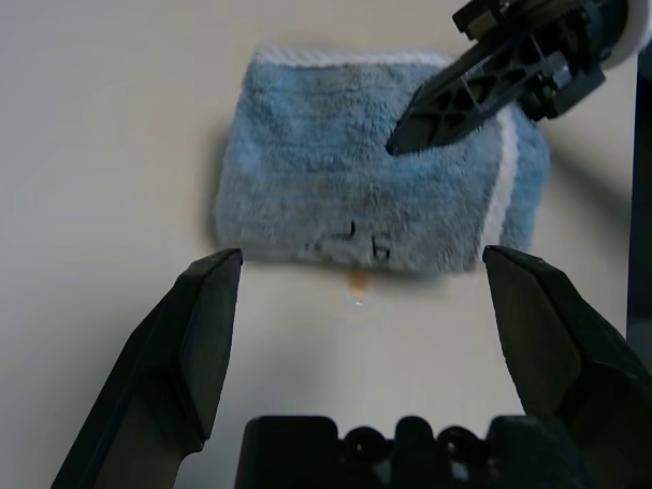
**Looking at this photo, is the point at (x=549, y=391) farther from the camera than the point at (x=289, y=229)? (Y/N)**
N

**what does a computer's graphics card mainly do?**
it renders the images that get shown on the screen.

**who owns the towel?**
can't tell from the photo

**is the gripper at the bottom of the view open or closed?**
open

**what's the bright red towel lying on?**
it's blue, not red, on a pale surface

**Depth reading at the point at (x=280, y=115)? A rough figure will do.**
roughly 0.23 metres

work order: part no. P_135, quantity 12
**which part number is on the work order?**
the part number is P_135.

